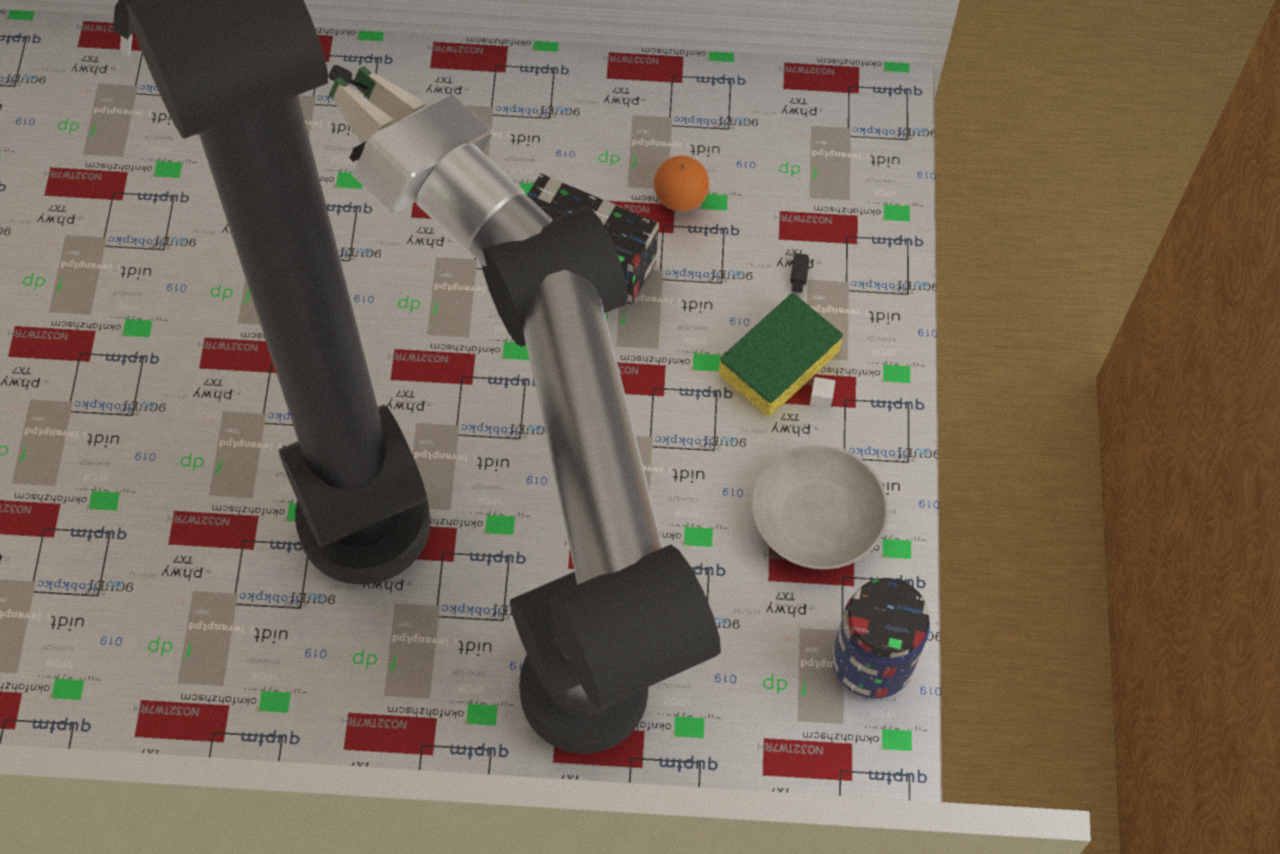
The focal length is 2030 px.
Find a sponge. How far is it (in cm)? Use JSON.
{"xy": [780, 354], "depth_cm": 209.4}
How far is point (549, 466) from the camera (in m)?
2.071
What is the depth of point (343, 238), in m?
2.187
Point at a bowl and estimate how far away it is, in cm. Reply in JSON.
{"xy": [820, 506], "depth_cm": 205.3}
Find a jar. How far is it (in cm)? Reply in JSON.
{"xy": [880, 638], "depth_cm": 186.1}
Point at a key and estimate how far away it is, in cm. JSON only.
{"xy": [345, 77], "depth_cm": 184.6}
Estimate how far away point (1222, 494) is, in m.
2.294
